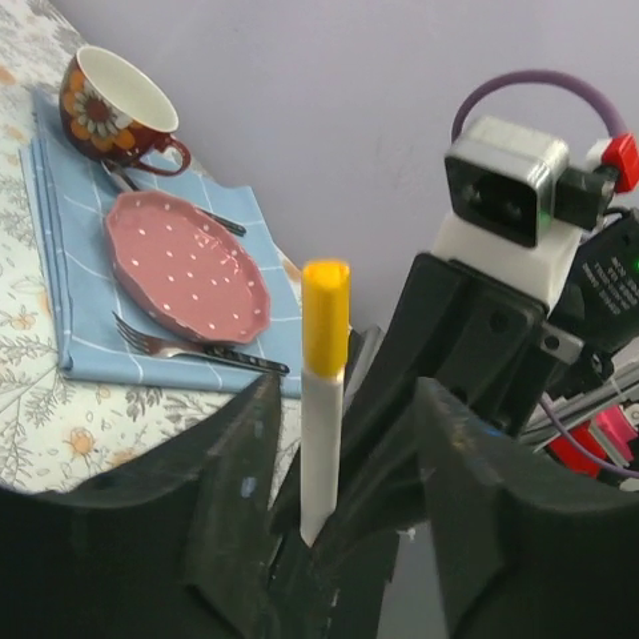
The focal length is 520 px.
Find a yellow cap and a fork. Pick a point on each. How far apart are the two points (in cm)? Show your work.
Yellow cap: pixel (325, 280), depth ≈ 12.9 cm
Fork: pixel (156, 346), depth ≈ 45.6 cm
Offset in the image plane ≈ 16.7 cm
Depth offset = 45.6 - 12.9 = 32.7 cm
Straight-line distance = √(offset in the image plane² + depth offset²) = √(16.7² + 32.7²) = 36.7 cm
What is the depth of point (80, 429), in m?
0.36
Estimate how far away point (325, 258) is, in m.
0.80
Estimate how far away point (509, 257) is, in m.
0.21
